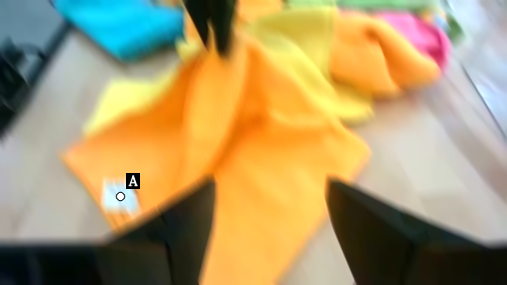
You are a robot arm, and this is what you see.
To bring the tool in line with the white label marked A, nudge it left.
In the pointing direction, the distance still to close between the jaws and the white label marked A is 75 mm.
